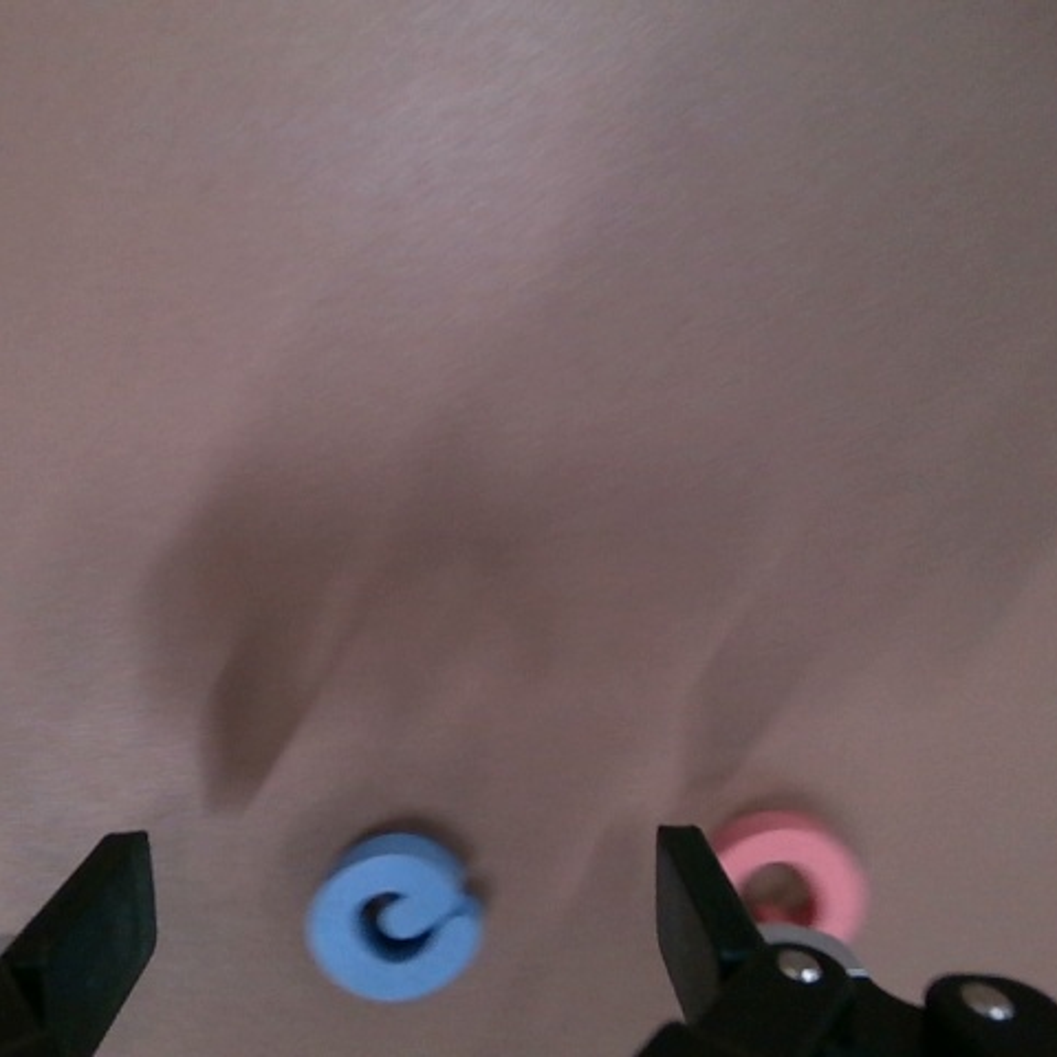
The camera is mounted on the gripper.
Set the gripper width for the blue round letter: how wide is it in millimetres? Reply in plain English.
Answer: To grasp the blue round letter, the gripper must open about 33 mm.
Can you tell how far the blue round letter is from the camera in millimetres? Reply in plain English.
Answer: The blue round letter has a depth from the camera of 165 mm.
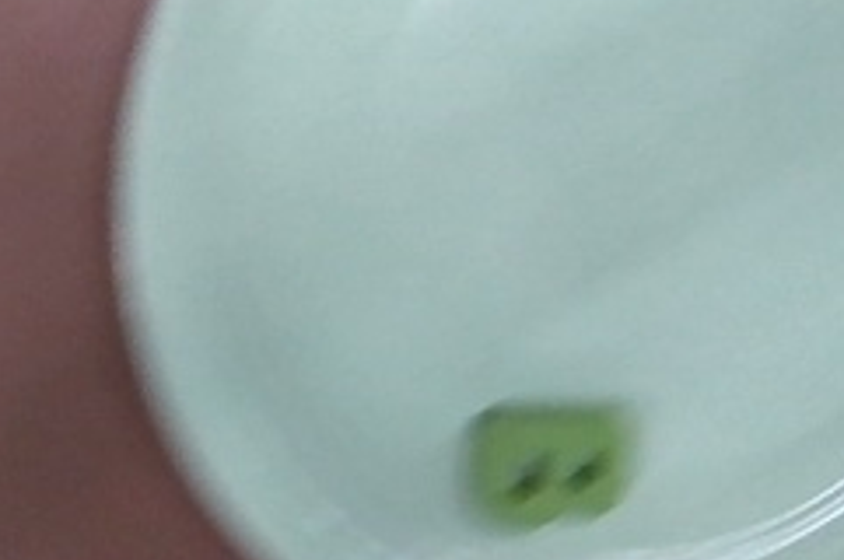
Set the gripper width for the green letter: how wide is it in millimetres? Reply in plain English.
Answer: To grasp the green letter, the gripper must open about 32 mm.
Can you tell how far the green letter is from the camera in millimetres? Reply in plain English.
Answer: The green letter has a depth from the camera of 273 mm.
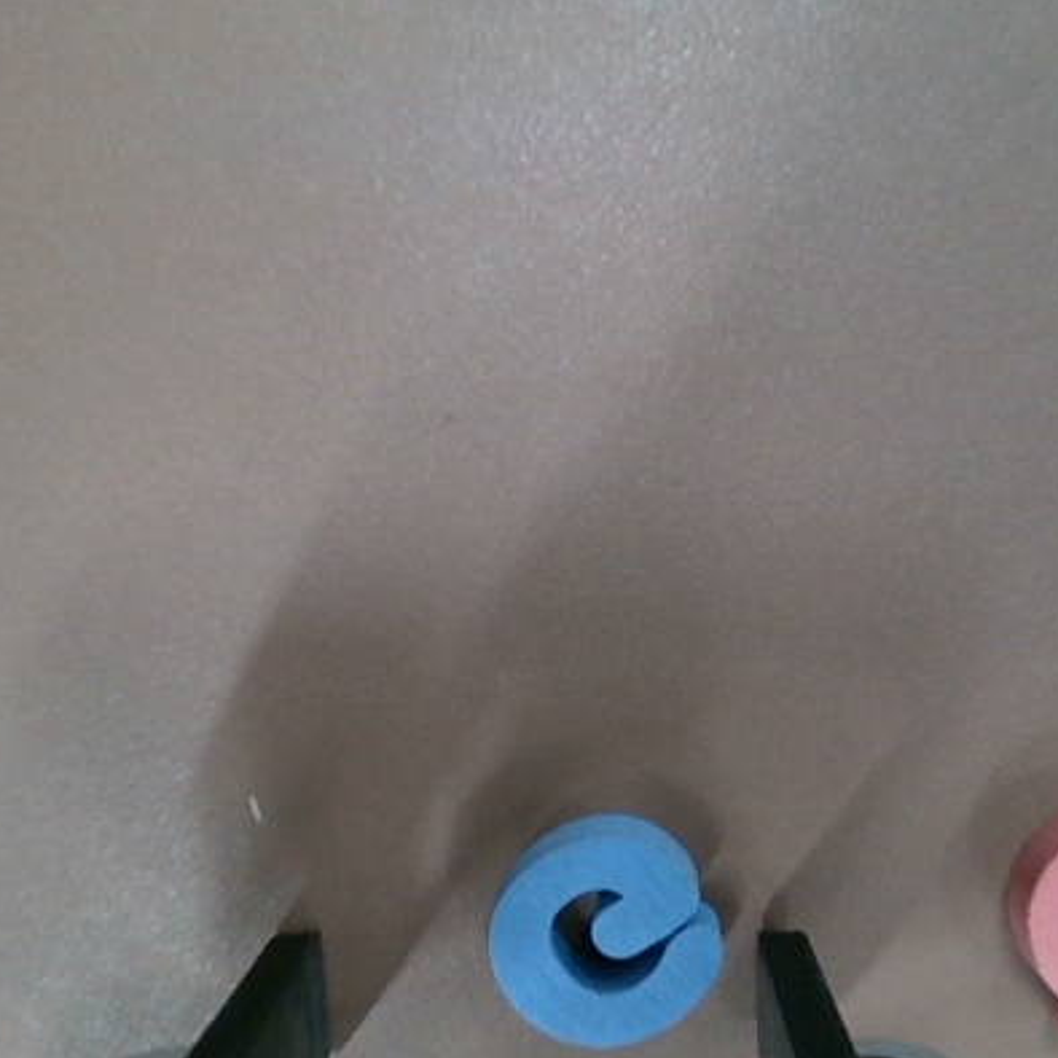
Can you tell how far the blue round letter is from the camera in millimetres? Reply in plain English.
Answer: The blue round letter has a depth from the camera of 145 mm.
